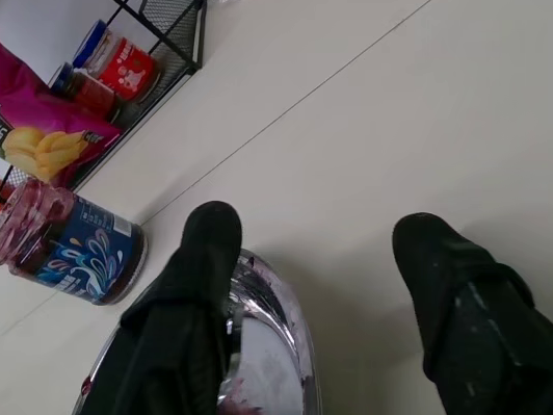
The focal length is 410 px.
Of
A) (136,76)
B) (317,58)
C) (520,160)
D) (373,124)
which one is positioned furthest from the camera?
(136,76)

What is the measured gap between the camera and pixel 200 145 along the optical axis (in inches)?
11.76

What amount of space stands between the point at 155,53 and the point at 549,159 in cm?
53.4

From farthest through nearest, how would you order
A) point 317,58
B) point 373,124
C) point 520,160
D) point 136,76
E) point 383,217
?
point 136,76
point 317,58
point 373,124
point 383,217
point 520,160

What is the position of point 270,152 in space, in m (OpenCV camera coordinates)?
(-0.003, -0.030, 0.225)

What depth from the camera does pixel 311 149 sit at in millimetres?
200

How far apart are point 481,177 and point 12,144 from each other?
1.528ft

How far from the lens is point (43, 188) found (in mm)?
234

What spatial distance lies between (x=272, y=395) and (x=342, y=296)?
40 millimetres

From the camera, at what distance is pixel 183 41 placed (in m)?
0.440

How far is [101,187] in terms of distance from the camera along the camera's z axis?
42.2 cm

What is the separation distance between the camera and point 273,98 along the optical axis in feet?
0.835

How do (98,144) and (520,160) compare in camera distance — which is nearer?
(520,160)

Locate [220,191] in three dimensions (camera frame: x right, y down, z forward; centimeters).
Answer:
(-3.3, -0.9, 24.3)

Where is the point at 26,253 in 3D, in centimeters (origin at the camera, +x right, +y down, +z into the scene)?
(-13.8, 2.5, 22.6)

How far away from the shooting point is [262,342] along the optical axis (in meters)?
0.147

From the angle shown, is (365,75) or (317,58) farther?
(317,58)

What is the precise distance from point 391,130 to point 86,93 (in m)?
0.452

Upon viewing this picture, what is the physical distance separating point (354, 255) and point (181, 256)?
7.5 centimetres

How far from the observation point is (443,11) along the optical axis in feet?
0.598

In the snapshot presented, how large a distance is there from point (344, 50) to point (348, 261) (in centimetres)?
13.3

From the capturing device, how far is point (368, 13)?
8.90 inches
